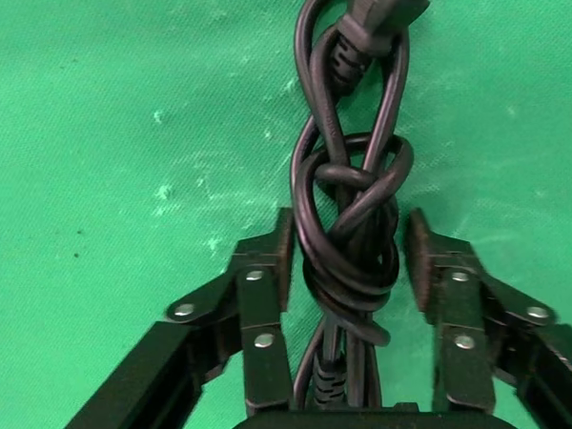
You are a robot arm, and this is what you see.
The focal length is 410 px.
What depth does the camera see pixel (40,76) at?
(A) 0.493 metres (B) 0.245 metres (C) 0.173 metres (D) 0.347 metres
(C)

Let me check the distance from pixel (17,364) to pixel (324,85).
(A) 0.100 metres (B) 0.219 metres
(B)

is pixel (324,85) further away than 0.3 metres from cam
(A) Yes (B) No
(B)

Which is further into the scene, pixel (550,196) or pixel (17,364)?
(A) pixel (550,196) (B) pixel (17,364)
(B)

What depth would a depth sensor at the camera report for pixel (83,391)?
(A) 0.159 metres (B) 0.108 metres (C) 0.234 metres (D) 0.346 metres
(C)

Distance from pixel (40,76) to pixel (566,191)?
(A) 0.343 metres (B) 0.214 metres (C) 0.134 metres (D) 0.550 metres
(B)

